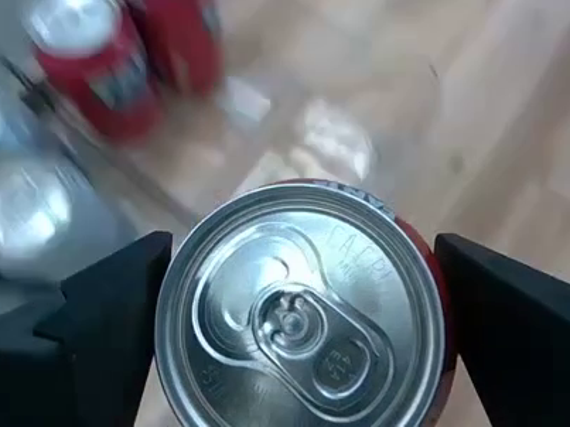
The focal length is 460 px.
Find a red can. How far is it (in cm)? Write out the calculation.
Position in the image: (81, 28)
Opposite edges: (52, 82), (139, 39)
Apparent span = √((139 - 52)² + (82 - 39)²) = 97 px
Physical span ≈ 6.0 cm
Depth = focal length × physical span / apparent span = 460 × 6.0 / 97 = 28.5 cm
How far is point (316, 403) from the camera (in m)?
0.080
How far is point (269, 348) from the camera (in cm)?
8.3
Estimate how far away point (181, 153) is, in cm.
38.0
